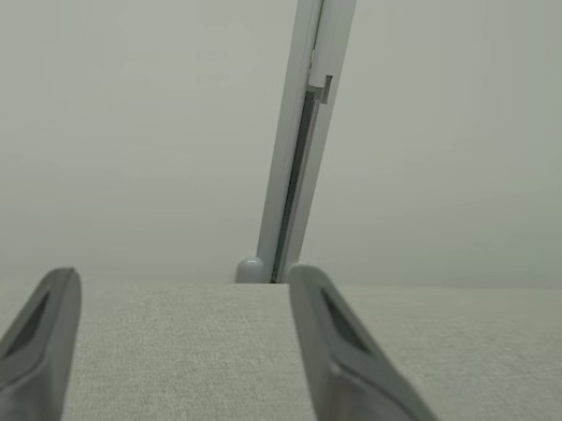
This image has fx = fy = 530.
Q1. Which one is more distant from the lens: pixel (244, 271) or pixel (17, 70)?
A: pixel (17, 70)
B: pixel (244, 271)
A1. B

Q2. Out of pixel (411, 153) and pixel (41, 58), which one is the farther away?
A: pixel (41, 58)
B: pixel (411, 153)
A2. B

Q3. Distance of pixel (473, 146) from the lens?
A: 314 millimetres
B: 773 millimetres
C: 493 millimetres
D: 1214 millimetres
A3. B

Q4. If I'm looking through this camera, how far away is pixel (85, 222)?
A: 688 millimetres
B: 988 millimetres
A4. A

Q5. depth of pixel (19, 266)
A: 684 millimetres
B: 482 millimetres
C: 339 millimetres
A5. A

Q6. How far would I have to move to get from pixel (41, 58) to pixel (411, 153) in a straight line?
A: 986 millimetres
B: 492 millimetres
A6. B

